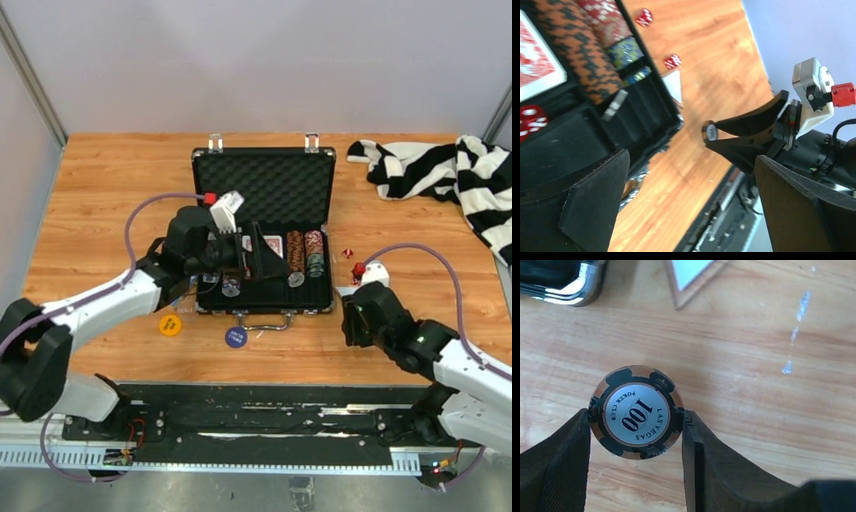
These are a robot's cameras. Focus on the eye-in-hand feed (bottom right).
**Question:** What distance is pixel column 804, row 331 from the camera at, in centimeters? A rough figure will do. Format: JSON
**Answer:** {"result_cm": 19}

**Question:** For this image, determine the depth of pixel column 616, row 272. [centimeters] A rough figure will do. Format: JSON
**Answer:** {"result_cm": 18}

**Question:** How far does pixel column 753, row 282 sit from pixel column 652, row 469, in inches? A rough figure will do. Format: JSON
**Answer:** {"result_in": 4}

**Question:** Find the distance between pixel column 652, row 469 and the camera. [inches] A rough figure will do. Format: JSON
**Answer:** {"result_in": 8}

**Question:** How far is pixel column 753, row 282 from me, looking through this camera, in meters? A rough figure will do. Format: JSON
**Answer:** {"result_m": 0.18}

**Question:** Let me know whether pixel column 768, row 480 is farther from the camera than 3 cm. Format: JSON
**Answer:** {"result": true}

